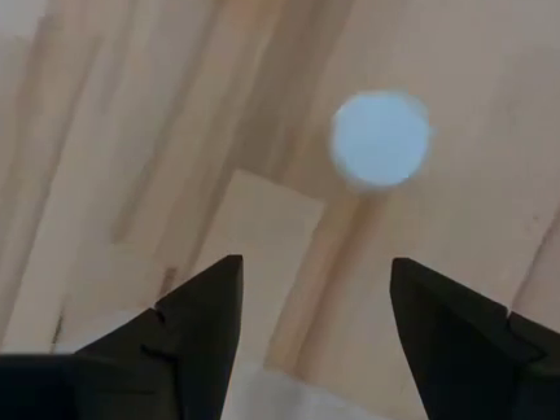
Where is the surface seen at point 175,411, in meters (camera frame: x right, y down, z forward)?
(-0.015, 0.029, 0.061)

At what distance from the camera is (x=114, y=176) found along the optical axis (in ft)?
0.578

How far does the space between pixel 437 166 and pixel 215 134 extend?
0.093 meters

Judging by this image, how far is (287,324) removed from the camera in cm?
18.3

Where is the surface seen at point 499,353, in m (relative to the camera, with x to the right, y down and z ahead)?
(0.033, 0.021, 0.062)

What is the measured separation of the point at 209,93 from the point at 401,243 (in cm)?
10.1

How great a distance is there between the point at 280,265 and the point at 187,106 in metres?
0.076

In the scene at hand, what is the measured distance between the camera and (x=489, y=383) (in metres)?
0.065

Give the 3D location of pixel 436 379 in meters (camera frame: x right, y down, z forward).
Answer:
(0.031, 0.034, 0.083)

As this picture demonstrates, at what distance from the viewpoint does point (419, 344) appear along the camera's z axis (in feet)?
0.292

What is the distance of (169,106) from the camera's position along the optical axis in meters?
0.172

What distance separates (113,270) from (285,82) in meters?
0.108

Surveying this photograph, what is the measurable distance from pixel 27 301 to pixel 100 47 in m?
0.113

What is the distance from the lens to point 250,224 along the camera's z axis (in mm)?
178

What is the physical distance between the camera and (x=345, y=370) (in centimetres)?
18.5

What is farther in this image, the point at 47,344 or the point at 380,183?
the point at 47,344

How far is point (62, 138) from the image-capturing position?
174 mm

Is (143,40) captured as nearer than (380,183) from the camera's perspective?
No

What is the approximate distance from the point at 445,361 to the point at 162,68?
0.486ft

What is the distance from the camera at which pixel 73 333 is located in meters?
0.185
